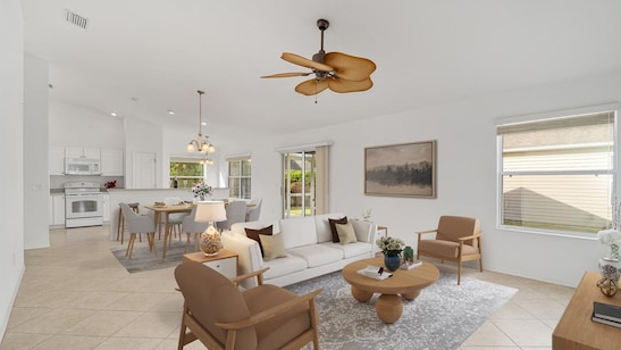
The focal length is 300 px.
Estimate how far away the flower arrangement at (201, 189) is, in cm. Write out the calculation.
Opposite edges: (191, 190), (212, 190)
Physical span ≈ 27.6 cm
Apparent span = 212 − 191 = 21 px
Distance from the camera = focal length × physical span / apparent span = 300 × 27.6 / 21 = 394.3 cm
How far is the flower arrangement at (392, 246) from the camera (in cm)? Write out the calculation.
Opposite edges: (376, 245), (404, 243)
Physical span ≈ 29.5 cm
Apparent span = √((404 − 376)² + (245 − 243)²) = 28 px
Distance from the camera = focal length × physical span / apparent span = 300 × 29.5 / 28 = 316.1 cm
